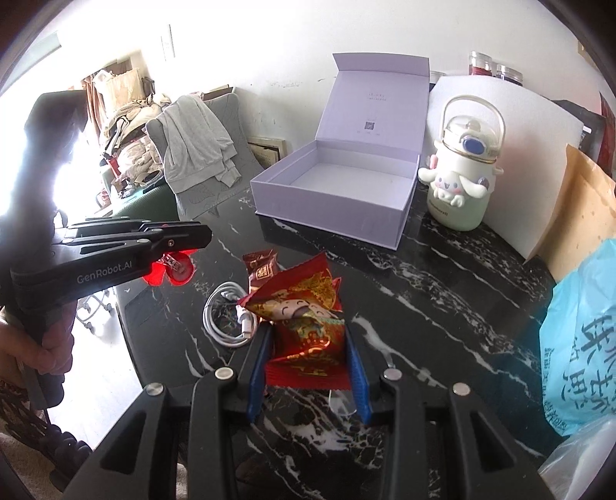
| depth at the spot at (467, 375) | 0.166m |
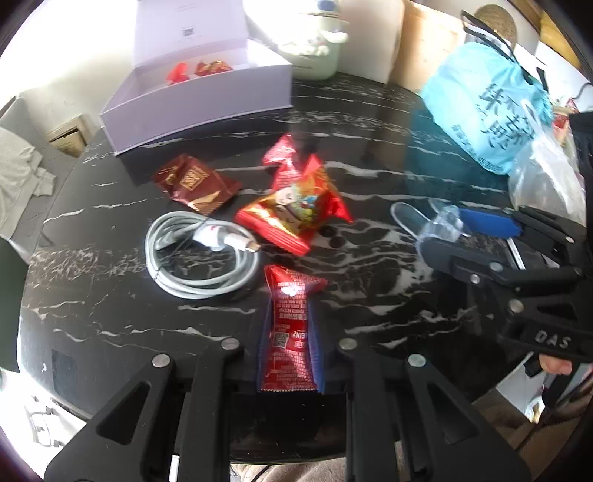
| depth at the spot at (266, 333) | 0.090m |
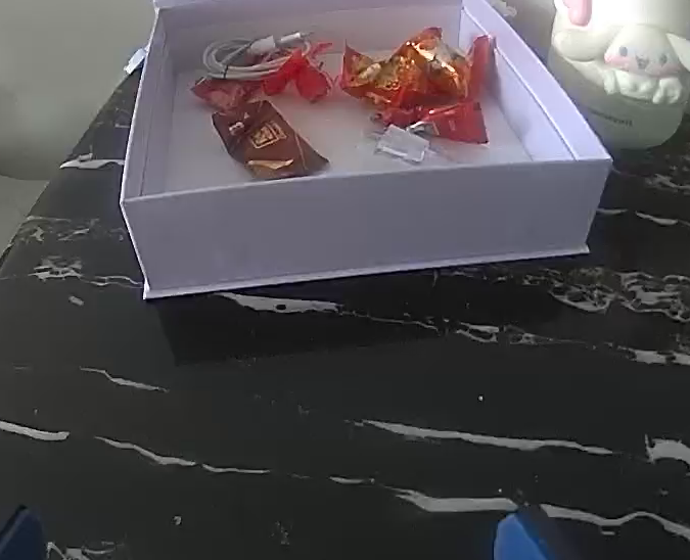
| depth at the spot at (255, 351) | 0.271m |
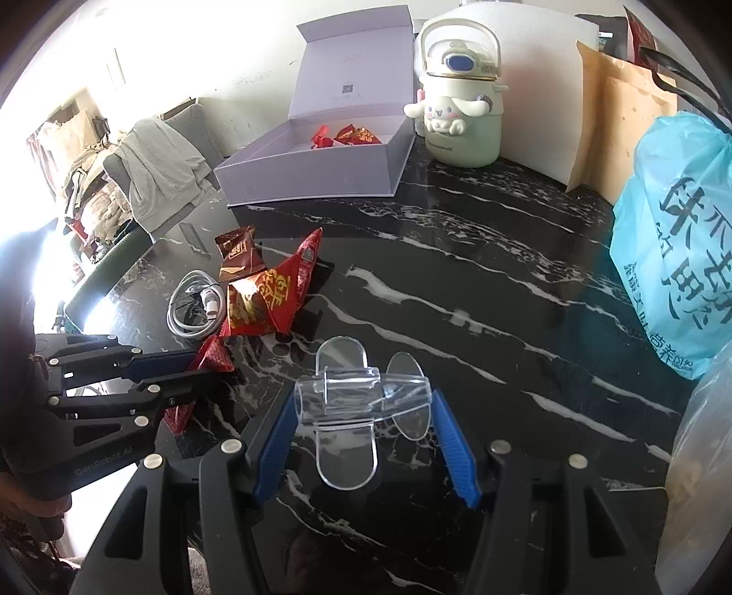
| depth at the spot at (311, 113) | 0.393m |
